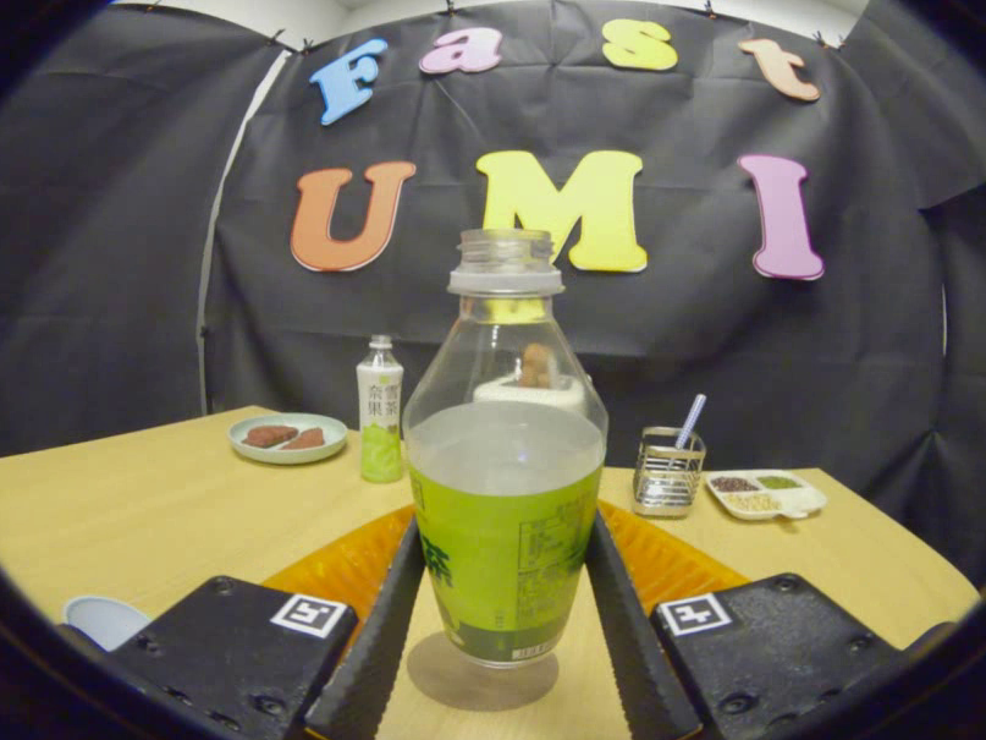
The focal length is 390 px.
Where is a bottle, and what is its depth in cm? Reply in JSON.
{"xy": [506, 414], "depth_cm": 10.0}
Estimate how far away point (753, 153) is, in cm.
59.0
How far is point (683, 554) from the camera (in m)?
0.10
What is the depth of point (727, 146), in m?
0.61
